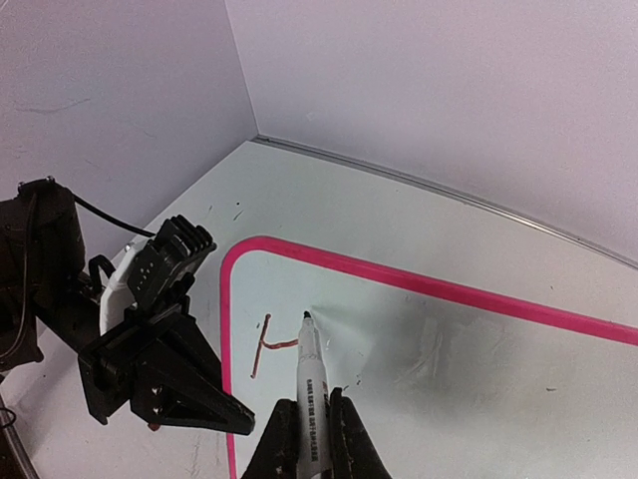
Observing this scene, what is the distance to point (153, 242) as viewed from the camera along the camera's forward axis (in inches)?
6.40

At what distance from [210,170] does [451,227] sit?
473 mm

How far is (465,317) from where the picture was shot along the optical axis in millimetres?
123

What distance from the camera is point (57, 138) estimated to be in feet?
1.342

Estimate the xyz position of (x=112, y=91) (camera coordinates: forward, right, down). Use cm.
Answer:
(45.8, -32.5, -24.3)

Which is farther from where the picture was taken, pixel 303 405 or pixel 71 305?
pixel 71 305

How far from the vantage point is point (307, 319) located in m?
0.144

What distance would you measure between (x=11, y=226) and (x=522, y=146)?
57.7 centimetres

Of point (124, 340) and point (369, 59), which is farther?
point (369, 59)

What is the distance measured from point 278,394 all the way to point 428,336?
0.295 feet

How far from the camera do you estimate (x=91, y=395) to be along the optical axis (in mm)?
167

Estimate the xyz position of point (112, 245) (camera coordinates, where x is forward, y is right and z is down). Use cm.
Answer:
(55.8, -36.6, 1.0)

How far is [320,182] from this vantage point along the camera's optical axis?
0.596m

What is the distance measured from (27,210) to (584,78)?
56.9cm

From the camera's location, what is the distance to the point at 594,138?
13.31 inches

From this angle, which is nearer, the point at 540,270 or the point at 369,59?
the point at 540,270

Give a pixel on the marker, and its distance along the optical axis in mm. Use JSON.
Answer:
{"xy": [311, 390], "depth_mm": 95}

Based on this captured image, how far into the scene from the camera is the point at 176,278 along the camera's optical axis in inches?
6.85
